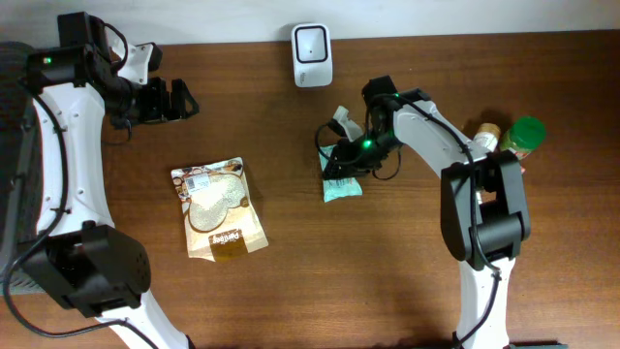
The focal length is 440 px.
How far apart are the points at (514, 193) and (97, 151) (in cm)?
50.0
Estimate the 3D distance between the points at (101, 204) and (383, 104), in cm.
45.0
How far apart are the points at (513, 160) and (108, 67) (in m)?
0.53
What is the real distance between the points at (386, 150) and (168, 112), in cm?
38.0
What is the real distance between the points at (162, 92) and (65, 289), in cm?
32.5
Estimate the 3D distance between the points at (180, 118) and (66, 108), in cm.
20.6
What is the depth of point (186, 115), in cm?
70.4
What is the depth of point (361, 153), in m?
0.82
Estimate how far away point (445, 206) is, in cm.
56.5
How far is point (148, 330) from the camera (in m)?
0.57
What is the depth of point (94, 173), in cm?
49.4
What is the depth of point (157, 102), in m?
0.68
